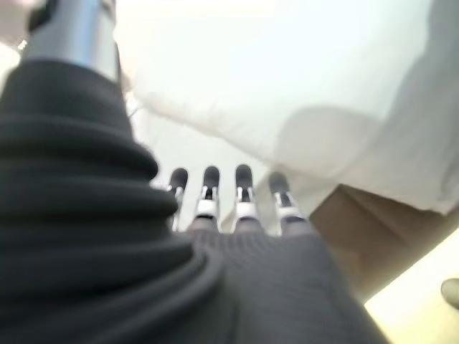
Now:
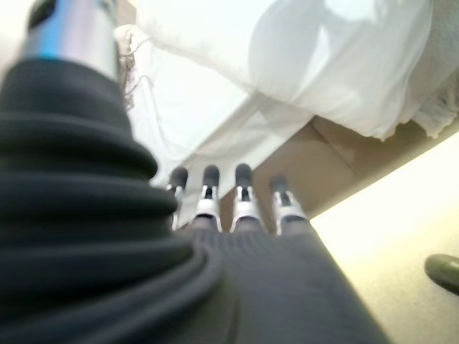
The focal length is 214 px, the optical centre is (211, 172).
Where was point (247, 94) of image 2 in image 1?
[268, 168]
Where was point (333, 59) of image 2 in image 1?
[378, 135]
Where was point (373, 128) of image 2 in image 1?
[431, 203]
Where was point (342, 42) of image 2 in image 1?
[385, 118]
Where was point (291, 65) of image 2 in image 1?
[327, 142]
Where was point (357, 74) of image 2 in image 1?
[410, 150]
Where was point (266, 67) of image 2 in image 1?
[295, 144]
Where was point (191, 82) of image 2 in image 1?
[198, 152]
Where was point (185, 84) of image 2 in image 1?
[190, 154]
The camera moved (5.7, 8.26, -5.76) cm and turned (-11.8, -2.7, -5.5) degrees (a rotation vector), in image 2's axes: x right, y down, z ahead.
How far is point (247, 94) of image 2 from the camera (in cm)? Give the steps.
Same point in image 1: (268, 168)
Lens distortion: small
With the camera's turn undone = (268, 168) rotated by (11.8, 2.7, 5.5) degrees = (283, 129)
Parallax in x = 283 − 247 = 36 px
Pixels from centre = 283 − 211 = 72 px
Depth = (focal length × move right − pixels from centre × move ahead) ÷ parallax = (214 × 5.7 − 72 × (-5.76)) ÷ 36 = (1219.8 − (-414.72)) ÷ 36 = 1634.52 ÷ 36 = 45.4 cm
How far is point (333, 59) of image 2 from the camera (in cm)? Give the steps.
Same point in image 1: (378, 135)
Lens distortion: small
With the camera's turn undone = (378, 135) rotated by (11.8, 2.7, 5.5) degrees = (410, 104)
Parallax in x = 410 − 333 = 77 px
Pixels from centre = 410 − 211 = 199 px
Depth = (focal length × move right − pixels from centre × move ahead) ÷ parallax = (214 × 5.7 − 199 × (-5.76)) ÷ 77 = (1219.8 − (-1146.24)) ÷ 77 = 2366.04 ÷ 77 = 30.7 cm
